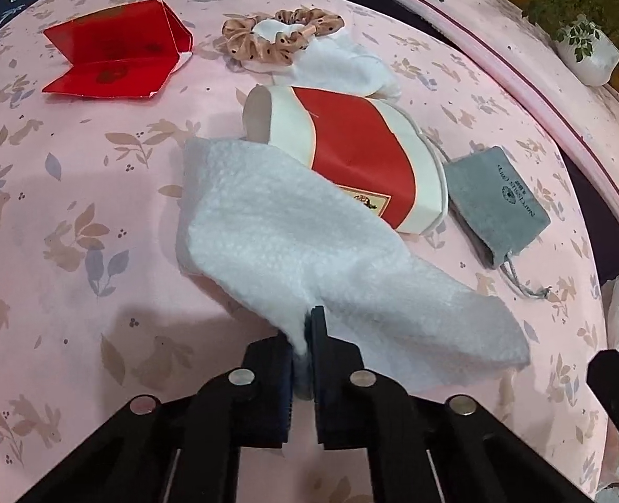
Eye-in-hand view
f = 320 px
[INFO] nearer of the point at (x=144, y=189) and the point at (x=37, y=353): the point at (x=37, y=353)
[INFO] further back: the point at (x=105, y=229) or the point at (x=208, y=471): the point at (x=105, y=229)
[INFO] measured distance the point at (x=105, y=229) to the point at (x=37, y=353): 0.065 m
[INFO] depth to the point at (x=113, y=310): 0.112 m
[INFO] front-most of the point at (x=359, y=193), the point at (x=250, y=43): the point at (x=359, y=193)
